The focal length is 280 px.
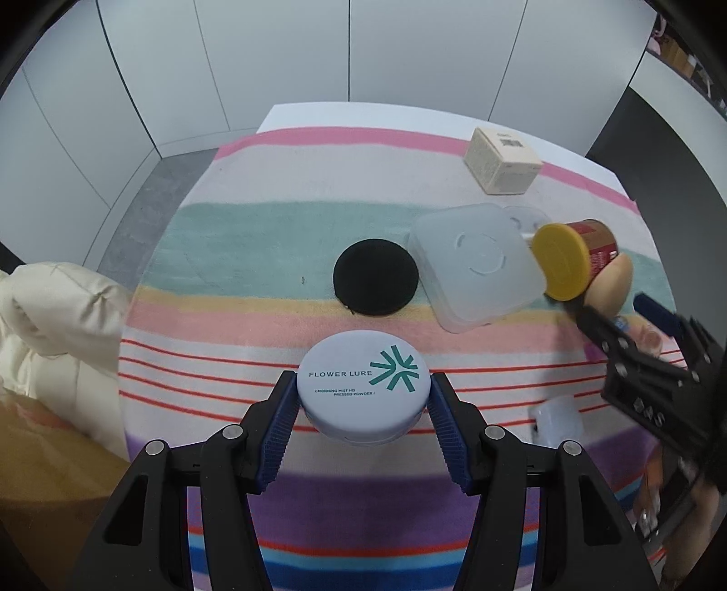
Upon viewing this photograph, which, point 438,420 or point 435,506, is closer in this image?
point 438,420

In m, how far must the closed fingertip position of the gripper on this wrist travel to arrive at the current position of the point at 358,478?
0.06

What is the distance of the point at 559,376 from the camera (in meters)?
0.16

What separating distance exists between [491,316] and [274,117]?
31.5 cm

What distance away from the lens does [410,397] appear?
105mm

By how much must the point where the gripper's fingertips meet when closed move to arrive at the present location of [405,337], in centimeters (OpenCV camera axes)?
(2.7, -1.6, 4.1)

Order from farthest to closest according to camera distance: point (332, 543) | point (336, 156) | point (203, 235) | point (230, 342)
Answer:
point (336, 156)
point (203, 235)
point (230, 342)
point (332, 543)

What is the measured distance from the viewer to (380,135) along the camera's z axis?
0.25 meters

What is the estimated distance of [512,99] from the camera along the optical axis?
2.021ft

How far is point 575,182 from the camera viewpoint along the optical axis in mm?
249

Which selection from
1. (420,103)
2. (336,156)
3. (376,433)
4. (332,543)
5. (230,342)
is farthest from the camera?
(420,103)

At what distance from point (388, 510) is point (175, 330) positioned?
0.18 metres

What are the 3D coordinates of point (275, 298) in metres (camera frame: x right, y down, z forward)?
(-0.057, -0.006, 0.178)

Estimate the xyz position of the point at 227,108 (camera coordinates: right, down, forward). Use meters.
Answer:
(-0.487, -0.721, 0.741)

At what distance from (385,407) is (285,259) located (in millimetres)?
129

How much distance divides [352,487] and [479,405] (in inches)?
3.59

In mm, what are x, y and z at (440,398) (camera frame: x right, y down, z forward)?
(29, 33, 97)

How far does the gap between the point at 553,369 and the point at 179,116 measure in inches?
51.27

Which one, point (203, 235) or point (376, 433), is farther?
point (203, 235)

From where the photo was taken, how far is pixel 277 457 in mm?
80

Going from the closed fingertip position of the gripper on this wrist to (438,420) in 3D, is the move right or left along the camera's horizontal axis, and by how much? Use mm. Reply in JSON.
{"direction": "right", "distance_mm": 30}

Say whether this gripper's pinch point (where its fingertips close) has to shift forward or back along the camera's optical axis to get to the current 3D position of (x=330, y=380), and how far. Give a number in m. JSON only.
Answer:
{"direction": "back", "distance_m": 0.021}

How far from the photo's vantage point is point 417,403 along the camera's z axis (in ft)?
0.34

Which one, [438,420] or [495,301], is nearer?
[438,420]

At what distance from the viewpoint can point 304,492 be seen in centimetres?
13.4

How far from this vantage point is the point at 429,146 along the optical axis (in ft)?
0.81

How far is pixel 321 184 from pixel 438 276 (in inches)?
5.12
